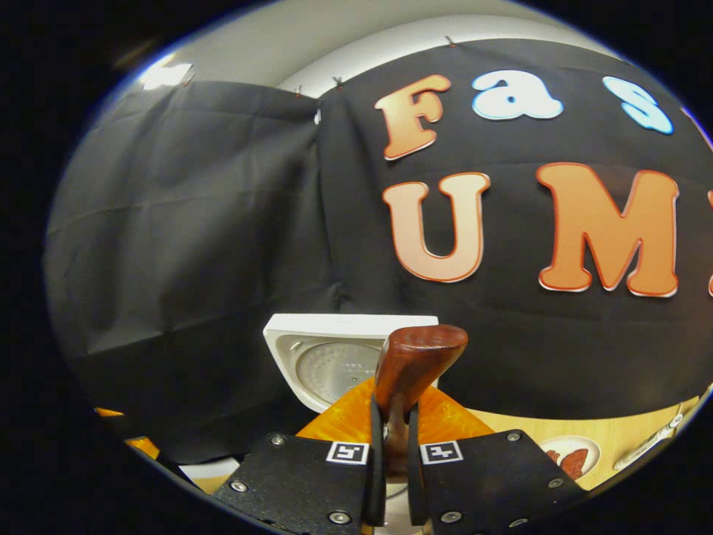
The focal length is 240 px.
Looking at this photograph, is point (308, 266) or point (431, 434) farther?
point (308, 266)

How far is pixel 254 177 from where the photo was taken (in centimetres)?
76.9

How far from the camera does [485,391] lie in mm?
513

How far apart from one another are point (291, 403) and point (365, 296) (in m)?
0.650

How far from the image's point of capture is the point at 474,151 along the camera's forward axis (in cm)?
45.7

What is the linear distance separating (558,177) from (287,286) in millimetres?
909

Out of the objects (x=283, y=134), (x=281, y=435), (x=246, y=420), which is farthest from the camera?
(x=283, y=134)

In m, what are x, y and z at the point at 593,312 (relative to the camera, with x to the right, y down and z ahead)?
(0.496, 0.109, 0.302)

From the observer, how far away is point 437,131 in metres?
0.518

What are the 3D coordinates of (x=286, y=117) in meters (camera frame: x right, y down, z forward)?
(-0.331, -0.718, 0.787)

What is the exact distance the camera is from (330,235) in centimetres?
91.1

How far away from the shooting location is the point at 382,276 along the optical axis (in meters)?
0.757

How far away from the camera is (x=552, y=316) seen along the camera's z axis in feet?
1.237

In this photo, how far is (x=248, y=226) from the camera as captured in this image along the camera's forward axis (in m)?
0.809

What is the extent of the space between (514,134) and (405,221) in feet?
1.318

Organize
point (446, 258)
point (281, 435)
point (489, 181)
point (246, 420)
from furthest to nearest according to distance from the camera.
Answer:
point (246, 420)
point (446, 258)
point (489, 181)
point (281, 435)

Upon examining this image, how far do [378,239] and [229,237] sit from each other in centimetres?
54.3

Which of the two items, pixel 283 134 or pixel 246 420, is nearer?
pixel 246 420

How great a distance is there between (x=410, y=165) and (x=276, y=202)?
49.4 cm

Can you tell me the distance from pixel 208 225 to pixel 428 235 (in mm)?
756

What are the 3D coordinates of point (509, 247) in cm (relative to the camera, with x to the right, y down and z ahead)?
(33.3, -5.1, 44.0)

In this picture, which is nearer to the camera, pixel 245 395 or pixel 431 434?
pixel 431 434

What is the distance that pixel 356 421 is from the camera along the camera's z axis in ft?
0.286
